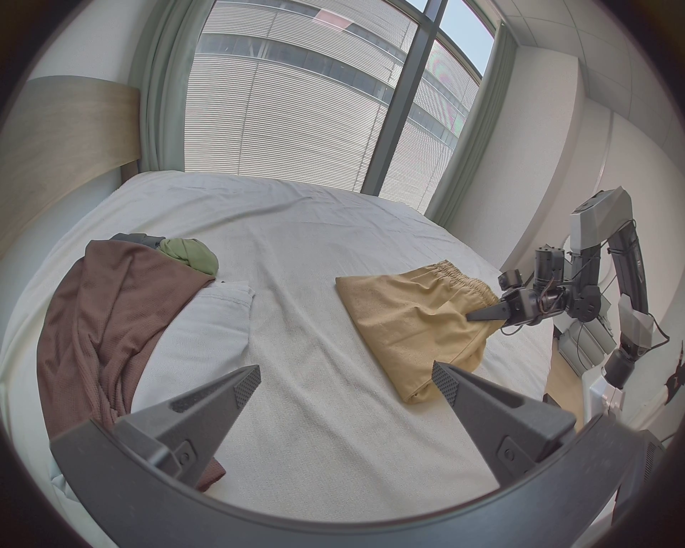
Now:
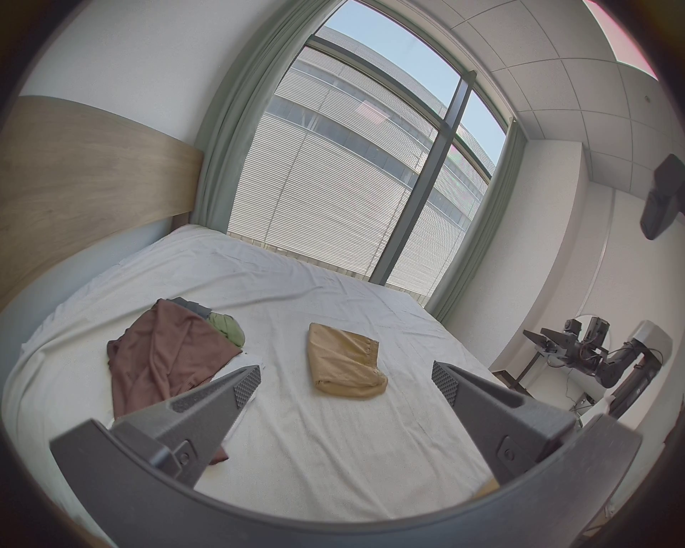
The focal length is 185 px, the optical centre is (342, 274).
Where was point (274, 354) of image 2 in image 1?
[265, 275]
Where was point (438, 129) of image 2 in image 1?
[418, 23]
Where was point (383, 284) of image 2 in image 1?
[377, 194]
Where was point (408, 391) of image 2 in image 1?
hidden
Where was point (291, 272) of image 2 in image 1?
[269, 188]
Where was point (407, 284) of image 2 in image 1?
[403, 193]
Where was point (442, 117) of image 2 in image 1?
[421, 11]
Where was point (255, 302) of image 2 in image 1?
[228, 221]
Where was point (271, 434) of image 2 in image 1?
[288, 398]
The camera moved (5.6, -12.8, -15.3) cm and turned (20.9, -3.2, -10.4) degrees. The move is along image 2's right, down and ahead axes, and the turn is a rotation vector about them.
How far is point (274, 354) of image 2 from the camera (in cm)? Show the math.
Same point in image 1: (265, 275)
Lens distortion: too large to triangulate
Depth by eye ≈ 48.2 cm
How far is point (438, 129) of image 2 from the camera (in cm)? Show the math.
Same point in image 1: (418, 23)
Lens distortion: too large to triangulate
Depth by eye ≈ 137.8 cm
